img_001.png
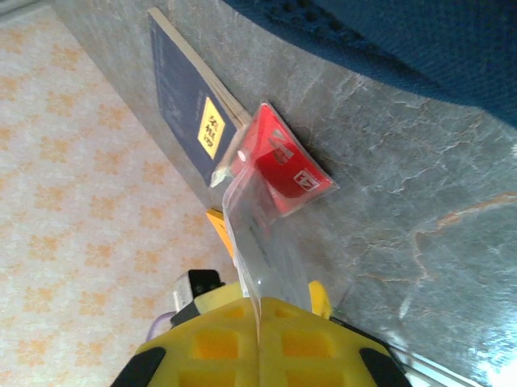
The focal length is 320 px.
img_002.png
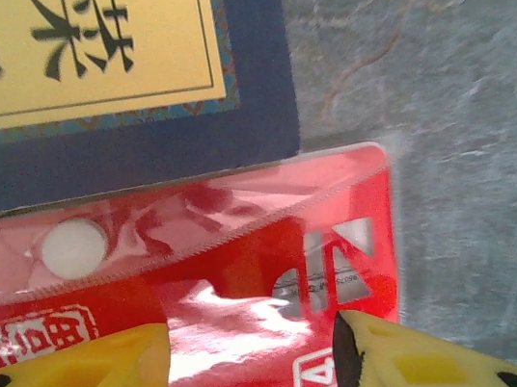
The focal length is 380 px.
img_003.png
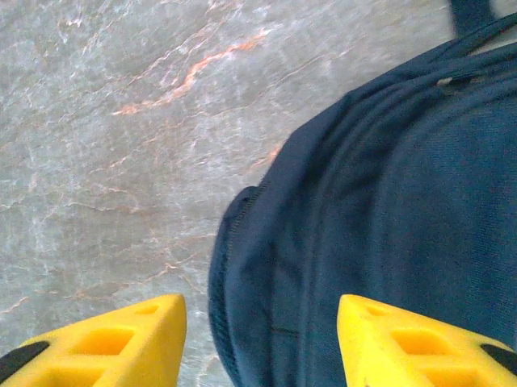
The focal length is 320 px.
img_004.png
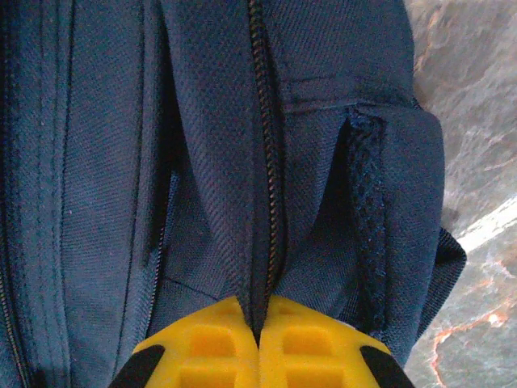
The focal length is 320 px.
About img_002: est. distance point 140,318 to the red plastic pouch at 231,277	0.024 m
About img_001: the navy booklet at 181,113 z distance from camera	0.356 m
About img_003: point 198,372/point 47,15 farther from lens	point 47,15
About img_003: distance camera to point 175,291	0.302 m
